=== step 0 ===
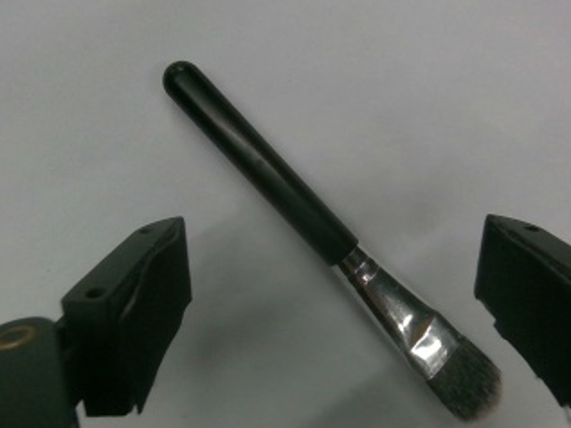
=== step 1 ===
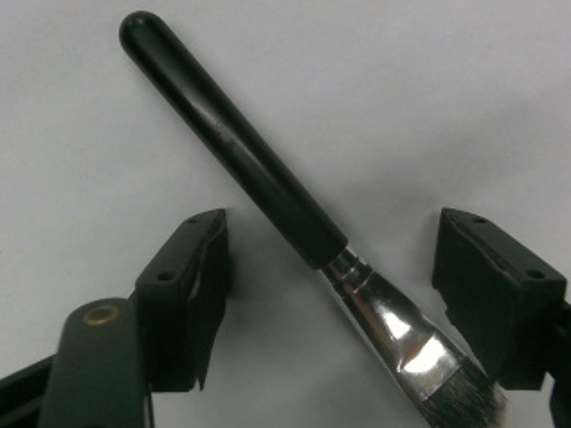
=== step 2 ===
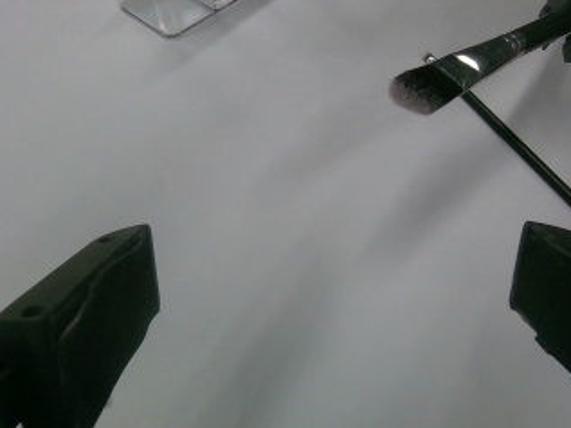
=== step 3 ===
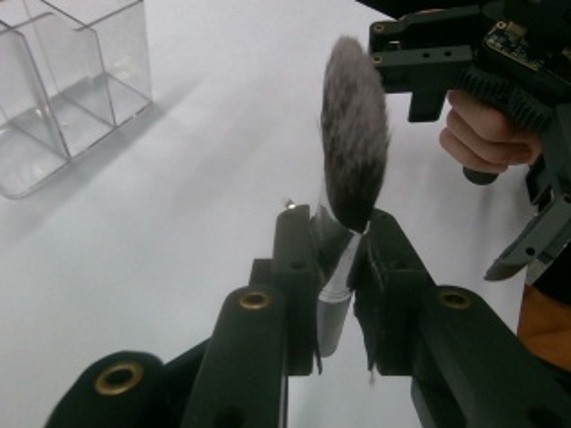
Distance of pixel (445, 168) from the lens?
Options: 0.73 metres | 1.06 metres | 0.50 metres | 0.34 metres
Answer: 0.34 metres
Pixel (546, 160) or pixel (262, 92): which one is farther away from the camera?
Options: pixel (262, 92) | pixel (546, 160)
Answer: pixel (262, 92)
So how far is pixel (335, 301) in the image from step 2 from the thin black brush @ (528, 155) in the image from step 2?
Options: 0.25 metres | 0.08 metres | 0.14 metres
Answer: 0.14 metres
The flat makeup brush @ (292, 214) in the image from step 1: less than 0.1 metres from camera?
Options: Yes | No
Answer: Yes
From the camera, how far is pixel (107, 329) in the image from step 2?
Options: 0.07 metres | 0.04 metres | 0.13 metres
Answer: 0.07 metres
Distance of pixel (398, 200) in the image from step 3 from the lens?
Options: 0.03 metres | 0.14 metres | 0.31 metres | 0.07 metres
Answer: 0.31 metres
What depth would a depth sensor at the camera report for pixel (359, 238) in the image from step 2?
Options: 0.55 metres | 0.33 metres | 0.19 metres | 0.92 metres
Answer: 0.19 metres
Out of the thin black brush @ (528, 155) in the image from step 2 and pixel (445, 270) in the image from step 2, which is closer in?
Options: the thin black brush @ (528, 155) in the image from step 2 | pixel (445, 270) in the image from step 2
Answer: pixel (445, 270) in the image from step 2
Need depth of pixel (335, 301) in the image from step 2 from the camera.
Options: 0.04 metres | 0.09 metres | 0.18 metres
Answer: 0.18 metres
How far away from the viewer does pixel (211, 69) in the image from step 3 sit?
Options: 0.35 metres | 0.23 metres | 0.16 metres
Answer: 0.35 metres
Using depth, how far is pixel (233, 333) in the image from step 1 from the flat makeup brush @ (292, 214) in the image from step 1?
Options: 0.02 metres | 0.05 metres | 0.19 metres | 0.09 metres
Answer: 0.05 metres
